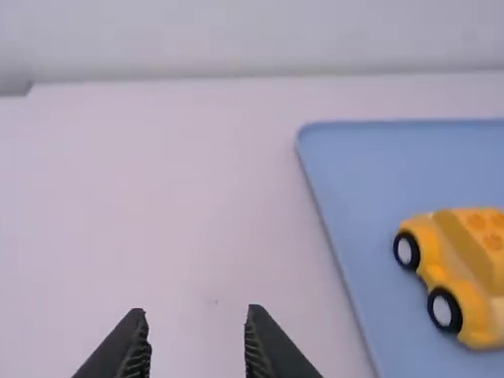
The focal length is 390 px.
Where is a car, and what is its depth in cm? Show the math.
Position in the image: (469, 271)
Endpoints: (451, 209), (451, 332)
Apparent size = 332 - 209 = 123 px
Real size ≈ 7.8 cm
Depth = focal length * real size / apparent size = 390 * 7.8 / 123 = 24.7 cm
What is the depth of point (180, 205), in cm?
34.2
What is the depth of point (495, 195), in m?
0.34
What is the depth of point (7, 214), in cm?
33.8
